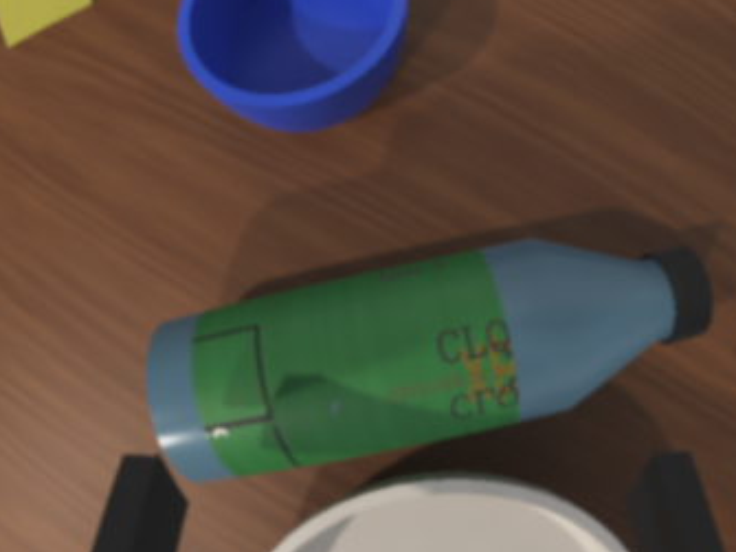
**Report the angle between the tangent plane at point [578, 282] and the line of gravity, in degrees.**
about 55 degrees

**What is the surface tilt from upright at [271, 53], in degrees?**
about 90 degrees

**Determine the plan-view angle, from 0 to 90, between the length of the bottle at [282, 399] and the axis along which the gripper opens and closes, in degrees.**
about 12 degrees

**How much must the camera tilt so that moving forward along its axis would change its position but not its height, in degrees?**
about 84 degrees

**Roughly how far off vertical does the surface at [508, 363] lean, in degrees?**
about 77 degrees

